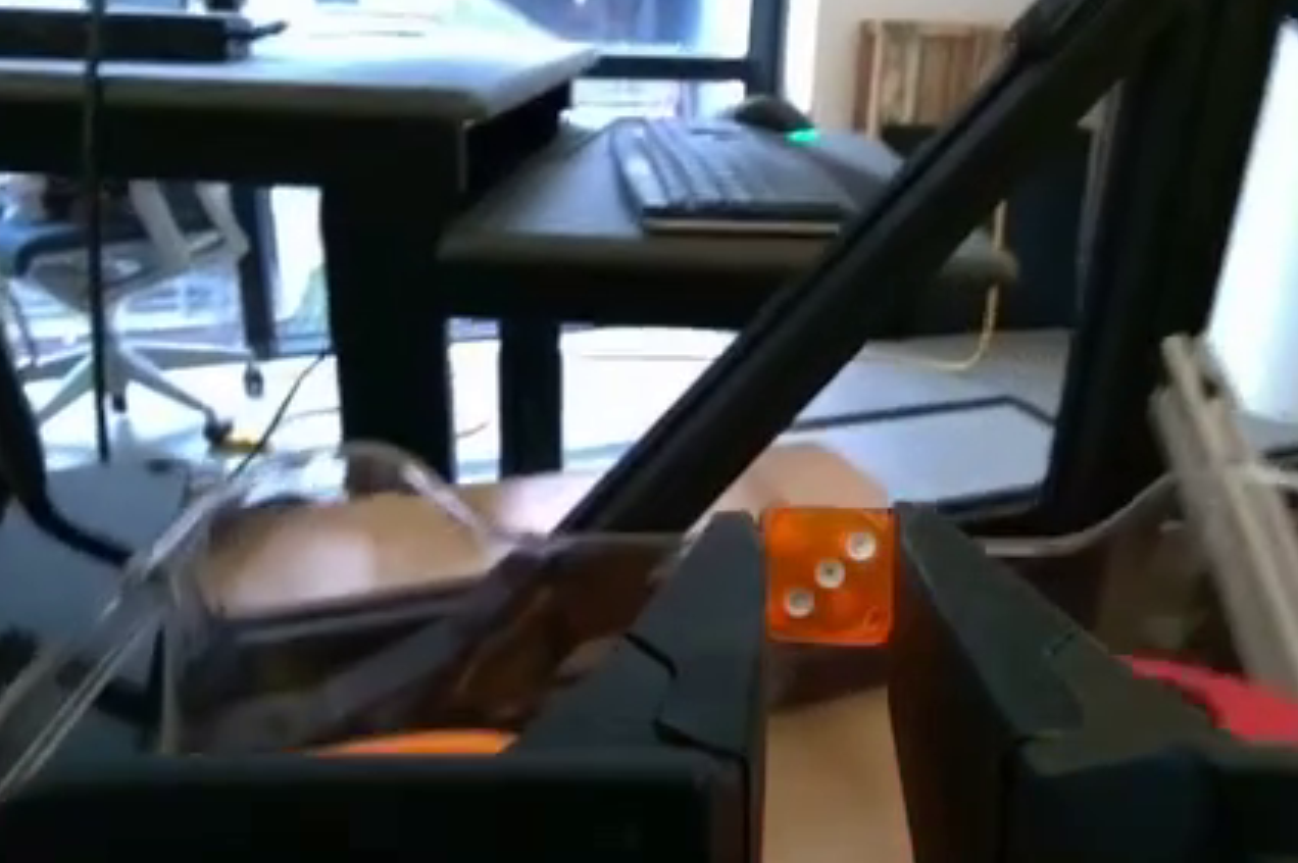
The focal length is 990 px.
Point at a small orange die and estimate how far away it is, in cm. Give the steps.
Pixel: (831, 543)
Edges: (828, 509), (828, 644)
Span in the image = 644 − 509 = 135 px
Actual span ≈ 1.3 cm
Distance = focal length × actual span ÷ span in the image = 990 × 1.3 ÷ 135 = 9.5 cm
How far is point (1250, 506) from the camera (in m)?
0.300
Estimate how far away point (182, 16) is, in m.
0.682
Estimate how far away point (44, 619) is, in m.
0.256
